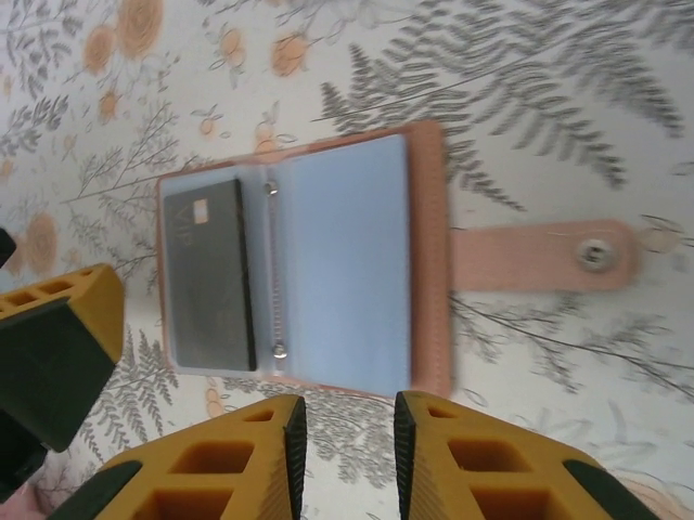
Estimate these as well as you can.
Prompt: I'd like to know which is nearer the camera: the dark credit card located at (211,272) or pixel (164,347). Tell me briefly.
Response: It looks like the dark credit card located at (211,272) is nearer.

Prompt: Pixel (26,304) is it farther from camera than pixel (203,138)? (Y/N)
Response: N

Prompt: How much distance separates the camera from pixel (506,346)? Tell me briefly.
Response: I'd say 5.8 in.

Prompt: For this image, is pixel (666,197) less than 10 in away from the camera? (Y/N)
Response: Y

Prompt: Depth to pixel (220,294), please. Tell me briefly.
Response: 7.8 in.

